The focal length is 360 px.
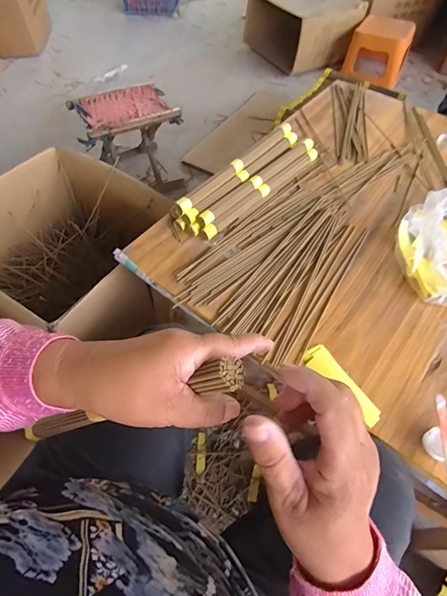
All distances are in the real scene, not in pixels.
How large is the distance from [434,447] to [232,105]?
1634 millimetres

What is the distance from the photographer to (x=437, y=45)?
1.85 meters

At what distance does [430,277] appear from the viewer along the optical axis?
0.54 metres

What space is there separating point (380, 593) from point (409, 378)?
337mm

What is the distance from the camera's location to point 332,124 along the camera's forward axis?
83.0 centimetres

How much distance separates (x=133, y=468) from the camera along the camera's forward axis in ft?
1.47

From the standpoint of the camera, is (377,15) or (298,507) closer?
(298,507)

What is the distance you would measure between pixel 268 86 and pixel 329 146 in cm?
114.7

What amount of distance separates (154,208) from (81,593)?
27.55 inches

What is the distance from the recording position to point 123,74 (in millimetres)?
1766

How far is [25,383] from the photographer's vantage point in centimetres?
21.9

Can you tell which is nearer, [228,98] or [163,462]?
[163,462]

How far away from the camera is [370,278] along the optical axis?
587mm

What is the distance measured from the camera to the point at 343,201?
2.233 feet

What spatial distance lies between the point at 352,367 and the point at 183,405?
0.35 meters

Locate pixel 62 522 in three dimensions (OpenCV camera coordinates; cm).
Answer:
(-10.8, 15.1, 23.4)

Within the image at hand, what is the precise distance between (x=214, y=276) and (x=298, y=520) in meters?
0.42

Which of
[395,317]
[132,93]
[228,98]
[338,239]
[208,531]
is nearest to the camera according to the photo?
[208,531]

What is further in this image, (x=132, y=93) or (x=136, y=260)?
(x=132, y=93)

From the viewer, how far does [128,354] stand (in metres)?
0.22

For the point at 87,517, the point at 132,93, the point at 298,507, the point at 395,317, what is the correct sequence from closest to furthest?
the point at 298,507 → the point at 87,517 → the point at 395,317 → the point at 132,93

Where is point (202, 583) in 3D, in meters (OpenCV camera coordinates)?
(-0.016, 0.215, 0.263)

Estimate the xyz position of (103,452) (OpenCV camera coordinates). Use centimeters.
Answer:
(-14.2, 18.4, 41.8)
